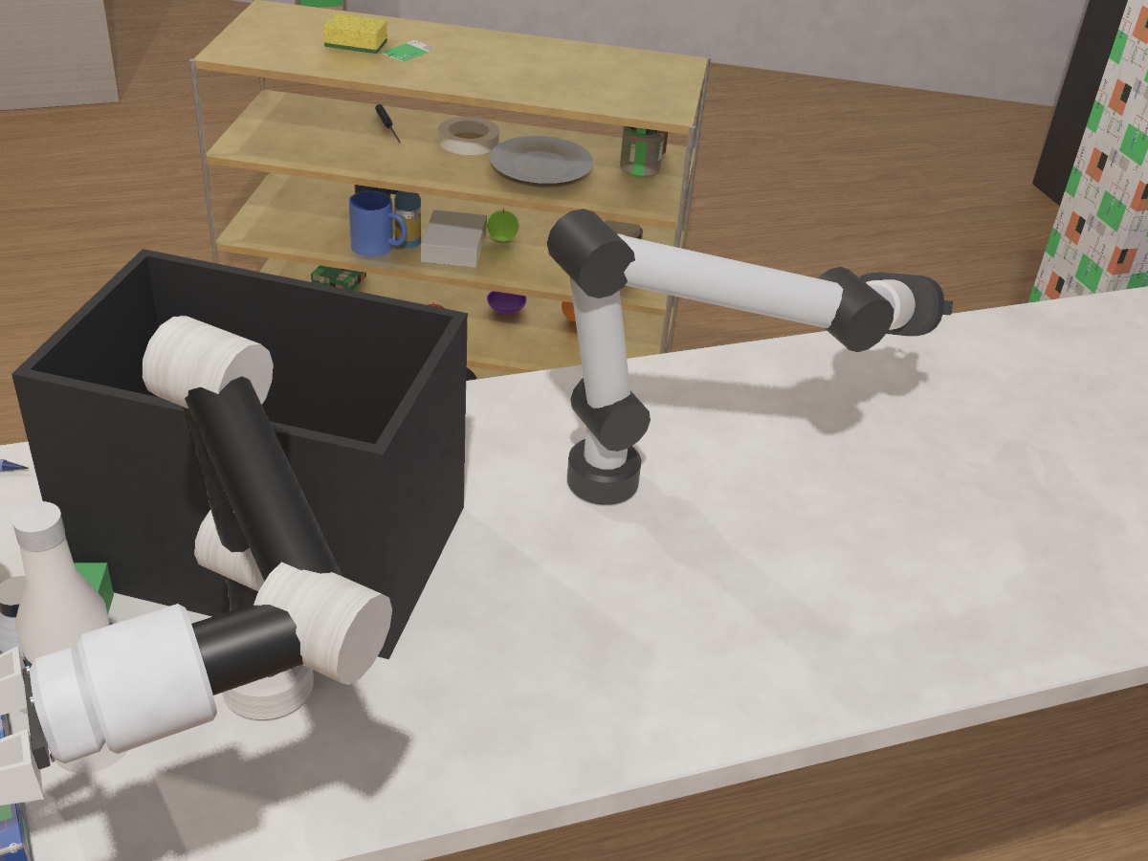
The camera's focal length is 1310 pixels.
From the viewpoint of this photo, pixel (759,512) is 1.27 m away.
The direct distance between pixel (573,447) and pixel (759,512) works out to 0.19 m.
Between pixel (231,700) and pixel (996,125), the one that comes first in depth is pixel (231,700).
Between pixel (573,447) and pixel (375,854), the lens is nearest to pixel (375,854).
